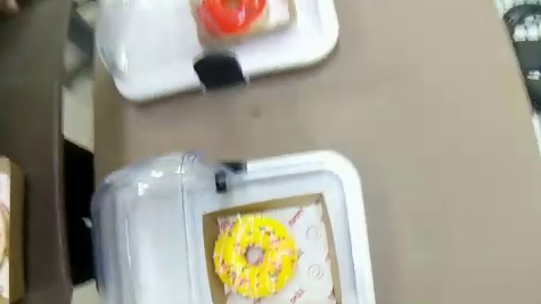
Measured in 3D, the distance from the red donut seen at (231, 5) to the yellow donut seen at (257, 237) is 30.0 cm.
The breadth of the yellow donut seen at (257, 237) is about 9.1 cm.
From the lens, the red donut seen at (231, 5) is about 49.6 cm away.
